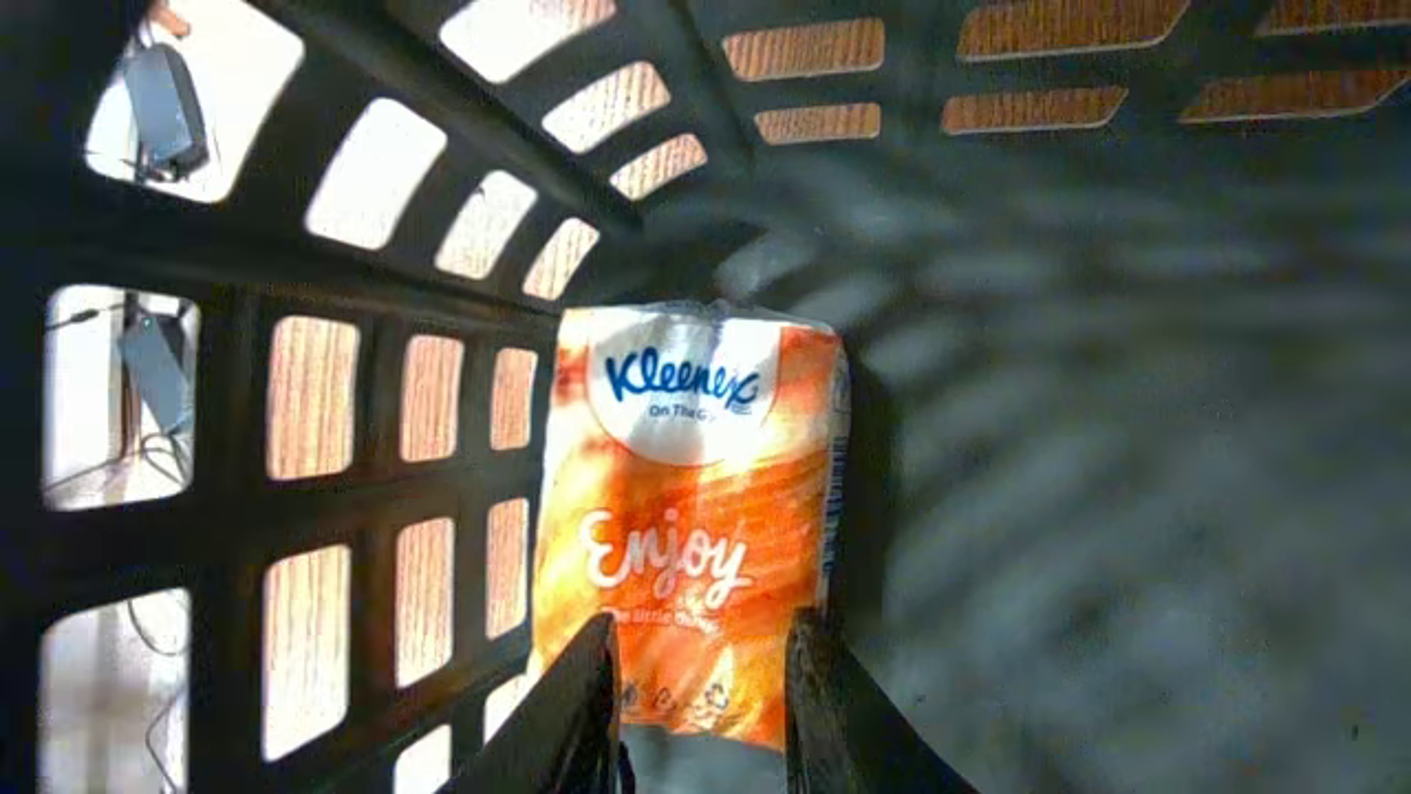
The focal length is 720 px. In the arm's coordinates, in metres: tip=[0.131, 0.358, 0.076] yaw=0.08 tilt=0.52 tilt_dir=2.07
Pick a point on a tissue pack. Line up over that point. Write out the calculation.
Tissue pack: at (695, 486)
Going straight down, the gripper lands at: (735, 605)
Offset right in the image ≈ -0.007 m
Offset up in the image ≈ 0.020 m
Image right, in the arm's axes = (cos(yaw), sin(yaw)) = (cos(0.08), sin(0.08)) = (0.997, 0.080)
Image up, in the arm's axes = (-sin(yaw), cos(yaw)) = (-0.080, 0.997)
Move = offset right × image right + offset up × image up = -0.007 × (0.997, 0.080) + 0.020 × (-0.080, 0.997) = (-0.009, 0.019) m
Goal = tip + move = (0.131, 0.358) + (-0.009, 0.019) = (0.122, 0.377) m
Distance to move = √((-0.009)² + 0.019²) = 0.021 m
Lined up before moving (within 0.02 m)? 0.021 ≥ 0.02, so no
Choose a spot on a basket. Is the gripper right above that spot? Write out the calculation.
Basket: at (1147, 444)
Going straight down, the gripper lands at: (735, 605)
Offset right in the image ≈ 0.072 m
Offset up in the image ≈ 0.026 m
Image right, in the arm's axes = (cos(yaw), sin(yaw)) = (cos(0.08), sin(0.08)) = (0.997, 0.080)
Image up, in the arm's axes = (-sin(yaw), cos(yaw)) = (-0.080, 0.997)
Move = offset right × image right + offset up × image up = 0.072 × (0.997, 0.080) + 0.026 × (-0.080, 0.997) = (0.070, 0.032) m
Goal = tip + move = (0.131, 0.358) + (0.070, 0.032) = (0.201, 0.390) m
Distance to move = √(0.070² + 0.032²) = 0.077 m
Lined up (within 0.02 m)? 0.077 ≥ 0.02, so no
